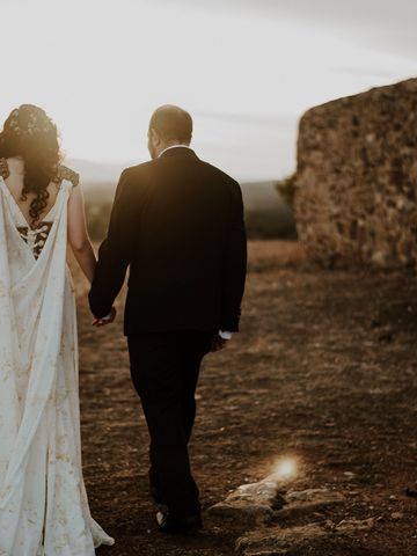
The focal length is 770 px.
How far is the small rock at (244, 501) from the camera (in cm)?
414.1
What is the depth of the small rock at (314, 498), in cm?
428.1
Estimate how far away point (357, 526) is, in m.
3.854
